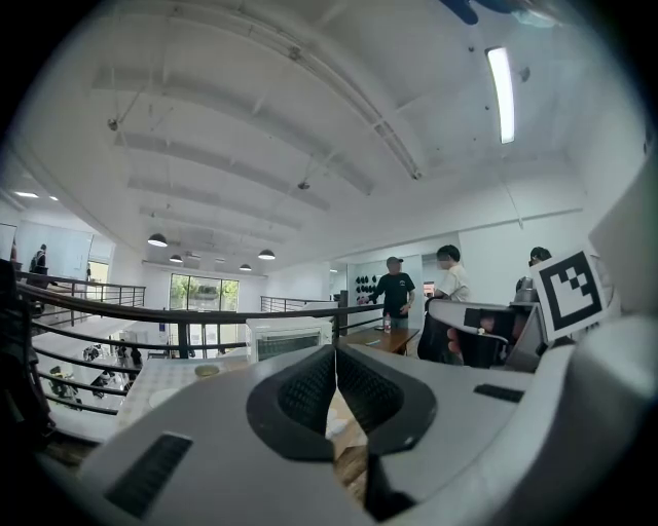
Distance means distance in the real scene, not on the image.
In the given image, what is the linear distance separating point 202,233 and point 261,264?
2.866 meters

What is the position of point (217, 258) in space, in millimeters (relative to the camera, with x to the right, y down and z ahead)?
(-4773, -269, 5696)

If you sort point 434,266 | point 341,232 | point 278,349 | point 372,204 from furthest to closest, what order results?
1. point 434,266
2. point 341,232
3. point 372,204
4. point 278,349

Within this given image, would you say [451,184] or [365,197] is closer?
[451,184]

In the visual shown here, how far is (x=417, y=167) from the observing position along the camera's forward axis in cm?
234.0

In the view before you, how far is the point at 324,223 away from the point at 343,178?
178.5cm

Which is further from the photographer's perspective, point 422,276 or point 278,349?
point 422,276

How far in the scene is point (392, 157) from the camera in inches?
94.29

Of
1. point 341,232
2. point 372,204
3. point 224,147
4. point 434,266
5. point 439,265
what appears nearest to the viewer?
point 439,265

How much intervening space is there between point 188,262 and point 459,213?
335.20 inches

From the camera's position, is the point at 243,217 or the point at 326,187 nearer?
the point at 326,187

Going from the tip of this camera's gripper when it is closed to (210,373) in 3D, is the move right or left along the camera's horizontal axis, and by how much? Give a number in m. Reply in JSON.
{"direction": "left", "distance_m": 0.519}

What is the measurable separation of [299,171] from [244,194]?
5.721 feet

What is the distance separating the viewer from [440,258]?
1.559 meters

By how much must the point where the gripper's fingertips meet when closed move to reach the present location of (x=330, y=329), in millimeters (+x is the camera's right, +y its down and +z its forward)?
(-9, 295, 688)

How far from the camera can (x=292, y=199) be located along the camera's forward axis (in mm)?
3897

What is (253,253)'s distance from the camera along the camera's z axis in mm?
6581

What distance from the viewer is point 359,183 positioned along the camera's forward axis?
308.5cm

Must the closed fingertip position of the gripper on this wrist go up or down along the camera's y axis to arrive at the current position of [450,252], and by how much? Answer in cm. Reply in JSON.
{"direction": "up", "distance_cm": 19.3}

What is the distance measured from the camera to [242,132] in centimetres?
187.4

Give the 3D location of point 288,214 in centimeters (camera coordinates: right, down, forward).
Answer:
(-131.2, -156.9, 458.6)

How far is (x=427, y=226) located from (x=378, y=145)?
5.354ft

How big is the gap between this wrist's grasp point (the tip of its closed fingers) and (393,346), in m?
1.315

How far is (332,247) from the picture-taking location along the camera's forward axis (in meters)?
4.142

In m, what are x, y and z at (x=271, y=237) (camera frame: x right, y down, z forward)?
(-2.257, -1.035, 5.694)

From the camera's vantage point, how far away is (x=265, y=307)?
6.616 m

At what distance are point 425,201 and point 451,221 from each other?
63.6 centimetres
